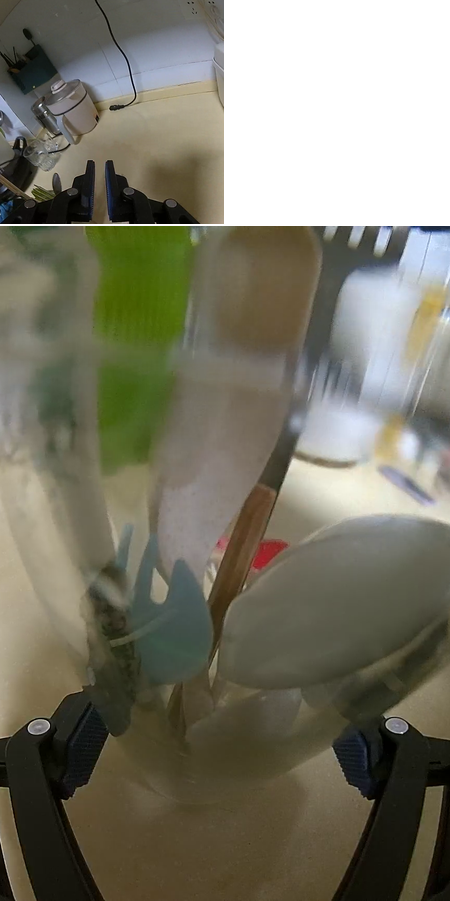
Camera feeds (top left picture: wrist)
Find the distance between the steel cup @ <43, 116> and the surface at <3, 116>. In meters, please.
0.279 m
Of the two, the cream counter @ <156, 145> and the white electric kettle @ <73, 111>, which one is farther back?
the white electric kettle
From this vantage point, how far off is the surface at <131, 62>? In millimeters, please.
494 mm
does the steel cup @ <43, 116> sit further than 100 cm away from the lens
no
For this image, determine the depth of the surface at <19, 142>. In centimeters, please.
54.6 cm
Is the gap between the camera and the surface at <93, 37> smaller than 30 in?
yes
